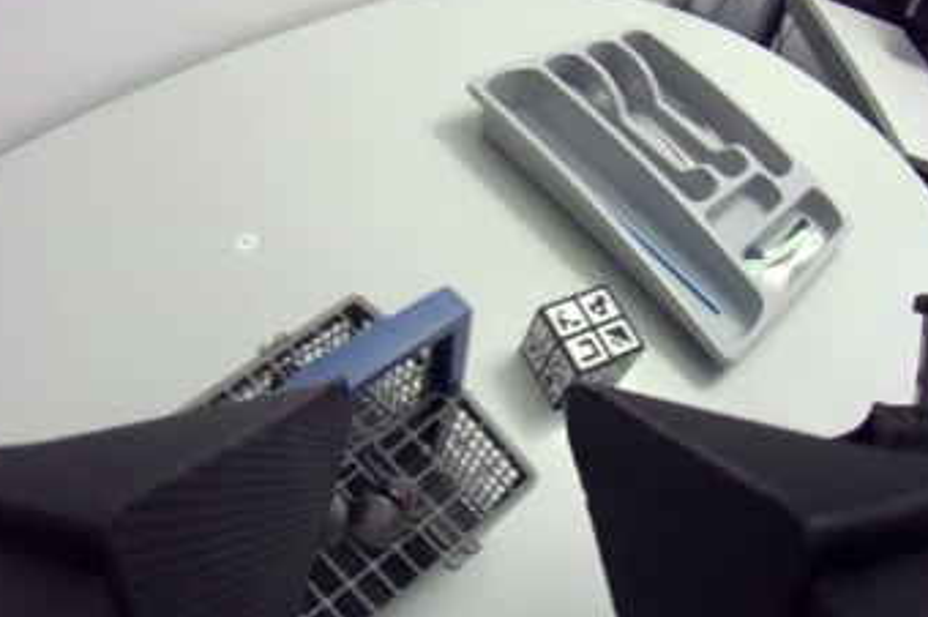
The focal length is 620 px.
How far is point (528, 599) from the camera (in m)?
0.357
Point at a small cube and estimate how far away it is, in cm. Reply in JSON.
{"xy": [582, 348], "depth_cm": 41.8}
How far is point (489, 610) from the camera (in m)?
0.351
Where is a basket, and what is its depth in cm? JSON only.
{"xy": [424, 435], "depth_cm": 31.1}
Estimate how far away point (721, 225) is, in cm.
58.1
